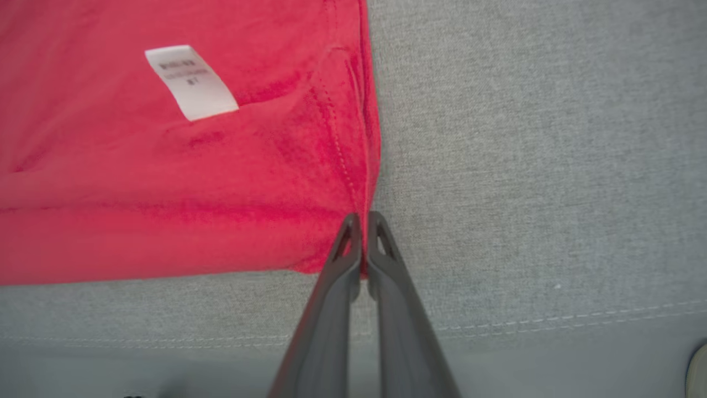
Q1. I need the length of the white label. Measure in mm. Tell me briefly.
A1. 36 mm.

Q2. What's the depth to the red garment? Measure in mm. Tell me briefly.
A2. Looks like 144 mm.

